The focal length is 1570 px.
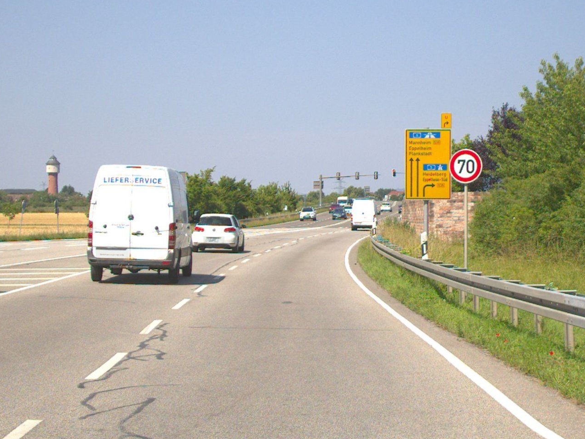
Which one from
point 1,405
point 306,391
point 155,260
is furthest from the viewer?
point 155,260

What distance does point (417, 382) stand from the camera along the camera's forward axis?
573 inches

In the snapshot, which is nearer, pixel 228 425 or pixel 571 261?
pixel 228 425

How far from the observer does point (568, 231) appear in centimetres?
4073

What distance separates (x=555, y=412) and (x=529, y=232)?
34956 mm

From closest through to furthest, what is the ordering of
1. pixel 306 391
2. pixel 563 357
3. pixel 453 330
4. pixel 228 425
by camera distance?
pixel 228 425, pixel 306 391, pixel 563 357, pixel 453 330

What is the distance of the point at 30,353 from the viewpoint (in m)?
17.2

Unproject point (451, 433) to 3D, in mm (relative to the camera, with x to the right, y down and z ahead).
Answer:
(1116, 1499, 11034)

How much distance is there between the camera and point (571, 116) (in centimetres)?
4778

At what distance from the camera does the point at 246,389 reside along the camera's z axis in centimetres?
1380

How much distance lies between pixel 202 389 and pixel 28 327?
24.7 feet

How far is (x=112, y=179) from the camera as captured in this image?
112 ft

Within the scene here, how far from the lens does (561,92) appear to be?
56.6 m

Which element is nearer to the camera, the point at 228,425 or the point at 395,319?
the point at 228,425

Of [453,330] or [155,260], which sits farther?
[155,260]

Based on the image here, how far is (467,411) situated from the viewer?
1240 cm

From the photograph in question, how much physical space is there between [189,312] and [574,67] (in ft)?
115

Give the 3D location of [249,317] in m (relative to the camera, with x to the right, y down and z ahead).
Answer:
(-0.65, 1.50, 24.08)

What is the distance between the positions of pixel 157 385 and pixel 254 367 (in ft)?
6.87

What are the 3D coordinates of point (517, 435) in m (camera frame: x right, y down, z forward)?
(1.60, 1.52, 11.10)

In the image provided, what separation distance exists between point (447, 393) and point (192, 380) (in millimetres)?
2506

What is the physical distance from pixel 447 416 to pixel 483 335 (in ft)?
27.3

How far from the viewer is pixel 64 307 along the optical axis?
85.1 ft
